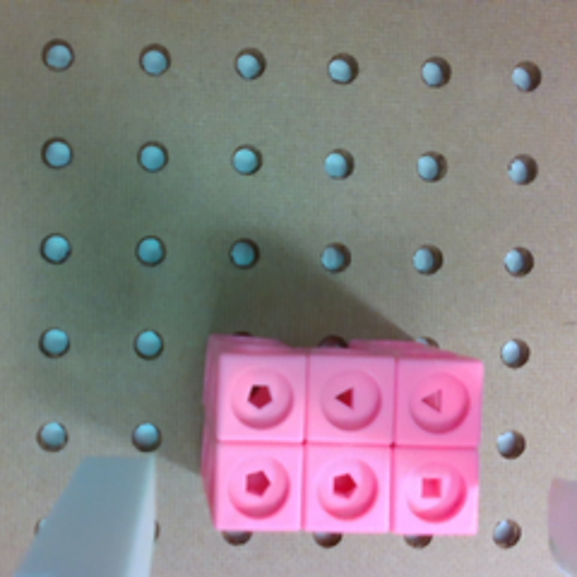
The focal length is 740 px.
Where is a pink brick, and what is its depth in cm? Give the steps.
Pixel: (344, 477)
Endpoints: (345, 532), (348, 446)
Apparent span = sqrt((348 - 345)^2 + (532 - 446)^2) = 86 px
True span: about 1.9 cm
Distance from the camera = focal length * true span / apparent span = 740 * 1.9 / 86 = 16.3 cm
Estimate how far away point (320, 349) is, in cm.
17.4
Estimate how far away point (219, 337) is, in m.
0.19
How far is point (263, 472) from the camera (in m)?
0.17
